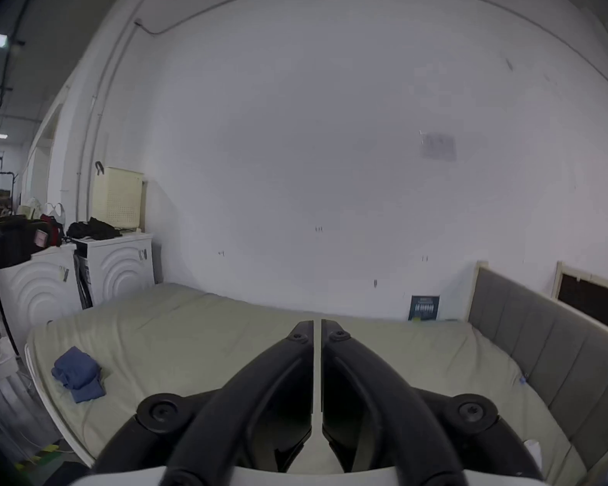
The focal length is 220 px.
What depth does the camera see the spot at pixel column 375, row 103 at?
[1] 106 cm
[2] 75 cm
[1]
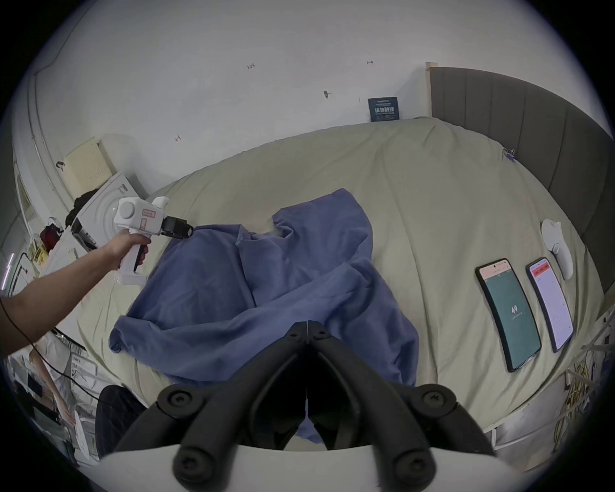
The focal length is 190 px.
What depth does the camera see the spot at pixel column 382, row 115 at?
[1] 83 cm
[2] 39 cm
[1]
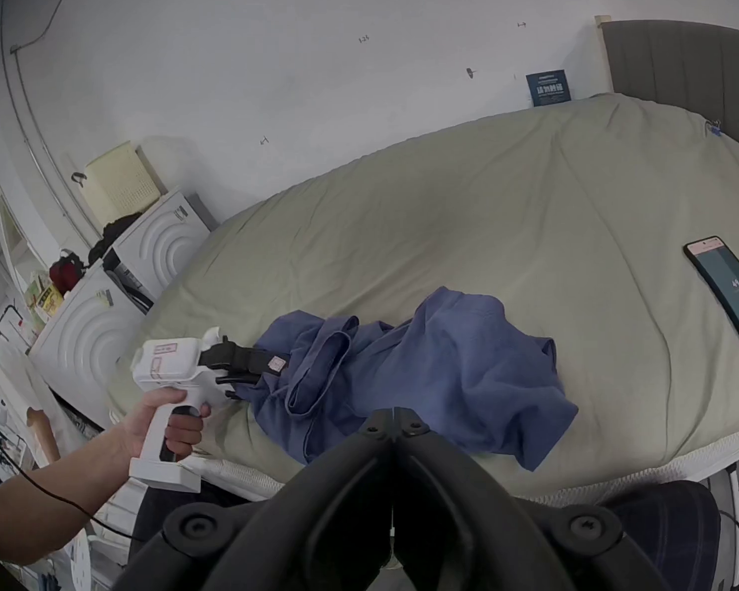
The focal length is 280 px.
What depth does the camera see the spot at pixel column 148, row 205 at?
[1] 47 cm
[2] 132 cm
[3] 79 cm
[2]
